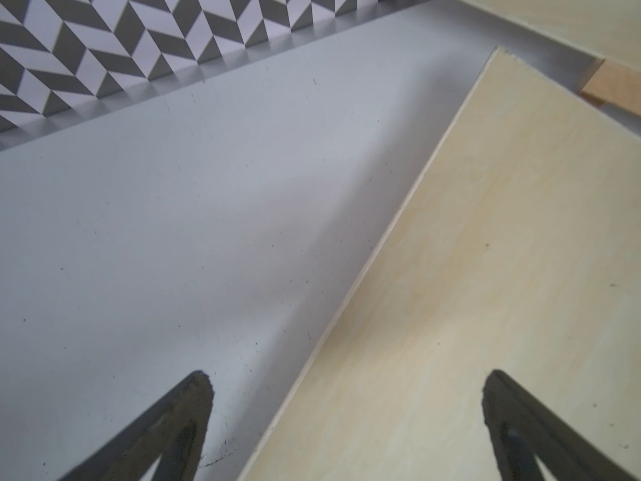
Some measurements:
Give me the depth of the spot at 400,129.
~26.1 cm
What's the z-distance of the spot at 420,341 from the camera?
~17.8 cm
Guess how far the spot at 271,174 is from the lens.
~25.2 cm
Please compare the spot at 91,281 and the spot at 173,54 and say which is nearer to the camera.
the spot at 91,281
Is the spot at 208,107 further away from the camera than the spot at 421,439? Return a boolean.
true
